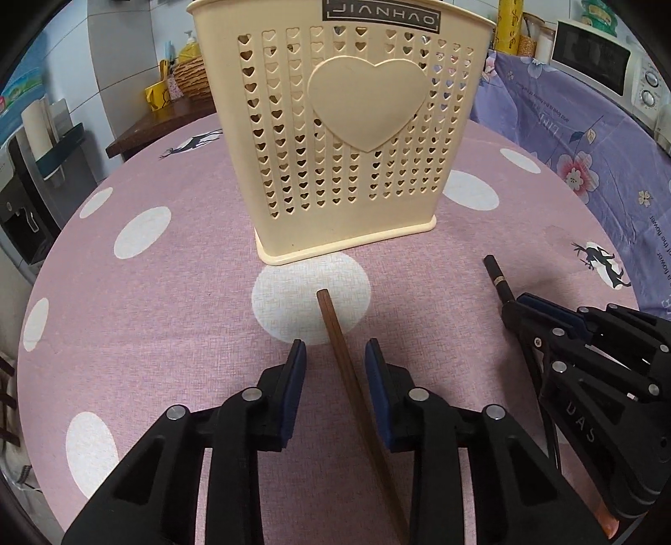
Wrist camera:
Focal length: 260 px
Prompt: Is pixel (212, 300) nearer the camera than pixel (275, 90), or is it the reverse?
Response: pixel (275, 90)

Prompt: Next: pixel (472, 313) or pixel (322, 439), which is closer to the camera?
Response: pixel (322, 439)

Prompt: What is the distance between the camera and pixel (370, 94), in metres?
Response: 0.090

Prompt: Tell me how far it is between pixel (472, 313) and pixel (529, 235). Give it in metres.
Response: 0.120

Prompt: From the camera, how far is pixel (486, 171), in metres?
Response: 0.248

